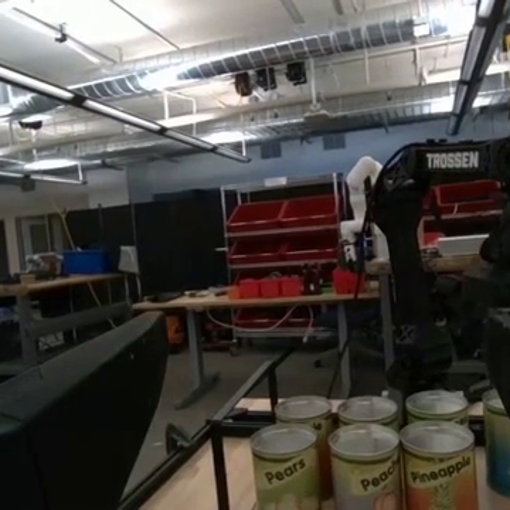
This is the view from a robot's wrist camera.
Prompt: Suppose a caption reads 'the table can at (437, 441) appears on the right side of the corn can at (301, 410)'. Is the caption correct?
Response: yes

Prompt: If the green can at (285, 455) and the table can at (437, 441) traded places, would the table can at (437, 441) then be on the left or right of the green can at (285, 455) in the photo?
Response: left

